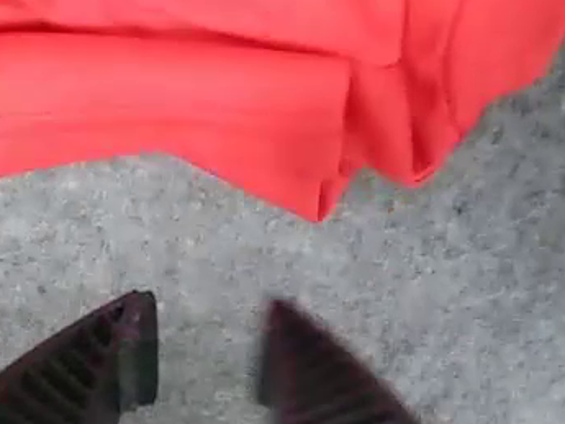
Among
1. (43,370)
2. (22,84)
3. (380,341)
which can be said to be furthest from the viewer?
(380,341)

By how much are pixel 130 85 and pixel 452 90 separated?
8.1 centimetres

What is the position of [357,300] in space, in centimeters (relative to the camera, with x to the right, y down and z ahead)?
(2.1, 2.5, 21.5)

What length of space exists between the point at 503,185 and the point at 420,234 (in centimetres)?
2.5

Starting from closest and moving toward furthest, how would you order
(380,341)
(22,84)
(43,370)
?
(43,370), (22,84), (380,341)

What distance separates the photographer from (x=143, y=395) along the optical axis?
12.4 cm

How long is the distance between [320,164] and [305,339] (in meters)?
0.08

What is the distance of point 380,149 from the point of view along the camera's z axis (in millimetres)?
196

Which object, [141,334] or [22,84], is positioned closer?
[141,334]

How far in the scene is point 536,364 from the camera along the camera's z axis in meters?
0.23

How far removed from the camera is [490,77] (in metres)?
0.19

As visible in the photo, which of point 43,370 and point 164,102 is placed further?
point 164,102

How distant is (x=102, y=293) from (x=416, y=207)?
9.0 cm

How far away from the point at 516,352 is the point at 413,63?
0.303 feet

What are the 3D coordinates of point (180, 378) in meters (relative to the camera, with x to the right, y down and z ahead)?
(-0.029, 0.049, 0.216)

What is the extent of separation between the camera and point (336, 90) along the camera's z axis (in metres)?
0.19

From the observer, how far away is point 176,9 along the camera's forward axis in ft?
0.58

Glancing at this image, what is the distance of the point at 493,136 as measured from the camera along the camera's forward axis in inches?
8.05

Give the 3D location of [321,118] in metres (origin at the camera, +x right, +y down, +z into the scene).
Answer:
(0.010, -0.024, 0.192)

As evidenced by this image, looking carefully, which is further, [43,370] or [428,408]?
[428,408]

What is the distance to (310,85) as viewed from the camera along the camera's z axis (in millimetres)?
189

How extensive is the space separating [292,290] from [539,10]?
9.5cm

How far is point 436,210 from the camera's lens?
20.9cm
